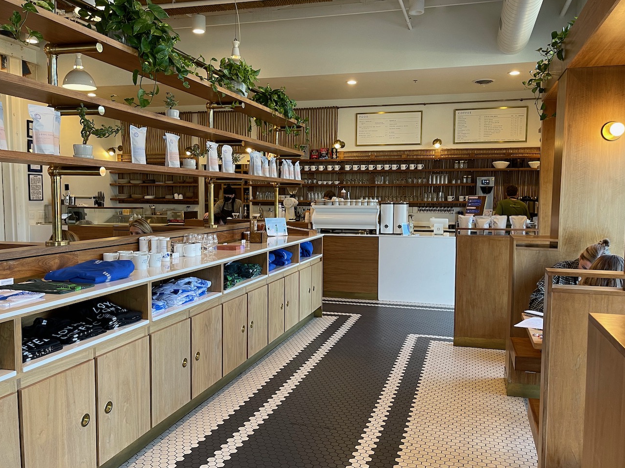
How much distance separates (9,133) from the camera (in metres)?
7.99

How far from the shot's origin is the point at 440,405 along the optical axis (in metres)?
3.76

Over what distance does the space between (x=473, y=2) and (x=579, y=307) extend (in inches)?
249

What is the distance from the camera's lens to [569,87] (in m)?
4.19

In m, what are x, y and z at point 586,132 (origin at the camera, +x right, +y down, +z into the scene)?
(2.23, -0.83, 4.23)

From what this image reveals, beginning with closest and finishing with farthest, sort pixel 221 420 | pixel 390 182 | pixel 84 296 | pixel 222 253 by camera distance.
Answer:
1. pixel 84 296
2. pixel 221 420
3. pixel 222 253
4. pixel 390 182

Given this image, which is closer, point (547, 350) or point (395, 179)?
point (547, 350)

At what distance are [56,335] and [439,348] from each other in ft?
12.3

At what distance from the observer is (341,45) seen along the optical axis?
8.40 metres

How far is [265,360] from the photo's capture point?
15.6 feet

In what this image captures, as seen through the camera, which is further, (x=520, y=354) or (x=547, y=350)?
(x=520, y=354)

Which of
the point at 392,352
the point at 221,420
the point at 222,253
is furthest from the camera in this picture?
the point at 392,352

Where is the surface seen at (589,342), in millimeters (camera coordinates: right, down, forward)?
(919, 362, 1716)

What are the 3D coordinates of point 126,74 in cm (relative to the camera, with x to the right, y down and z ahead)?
(-332, -285, 924)

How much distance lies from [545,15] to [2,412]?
8.08 m

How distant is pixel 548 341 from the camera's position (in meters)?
2.57

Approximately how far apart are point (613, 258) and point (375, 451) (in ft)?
6.05

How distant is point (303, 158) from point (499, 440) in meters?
8.11

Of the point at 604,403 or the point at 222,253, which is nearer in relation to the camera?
the point at 604,403

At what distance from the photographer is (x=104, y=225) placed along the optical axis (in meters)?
8.53

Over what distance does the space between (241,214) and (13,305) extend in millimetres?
8120

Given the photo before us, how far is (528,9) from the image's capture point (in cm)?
568

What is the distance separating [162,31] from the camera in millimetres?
3458
